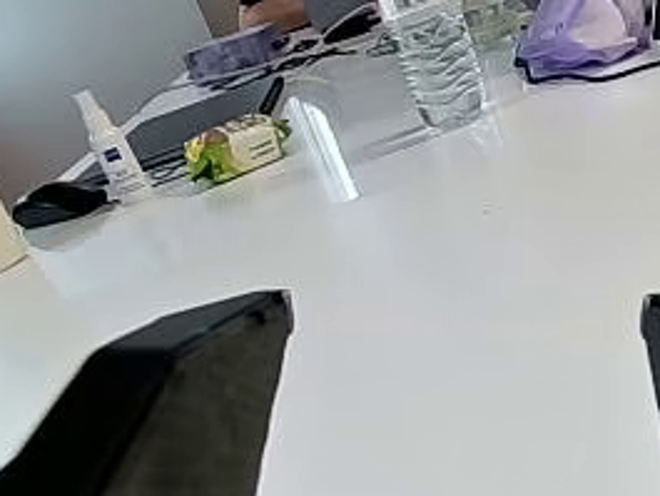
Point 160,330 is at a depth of 9 cm.
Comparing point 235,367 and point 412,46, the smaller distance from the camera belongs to point 235,367.
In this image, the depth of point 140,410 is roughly 7 cm.
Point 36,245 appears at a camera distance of 83 cm.
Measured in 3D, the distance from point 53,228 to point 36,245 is 5 cm.
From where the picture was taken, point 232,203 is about 71 cm away.
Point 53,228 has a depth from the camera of 87 cm.
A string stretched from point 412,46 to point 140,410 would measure 60 cm.
